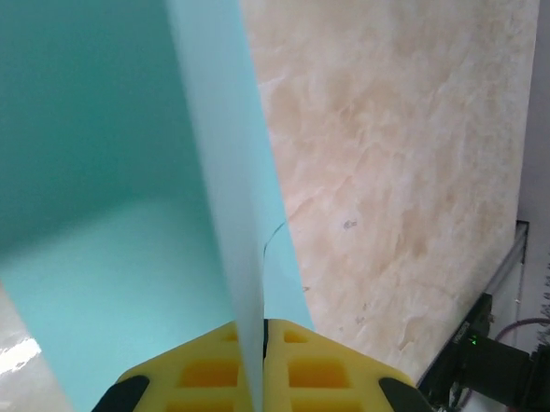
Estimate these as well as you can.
more remote of the spot at pixel <502, 135> and the spot at pixel <331, 303>	the spot at pixel <502, 135>
the spot at pixel <71, 373> depth	12.1 cm
the spot at pixel <182, 303> to the spot at pixel <6, 282> dist	6.3 cm
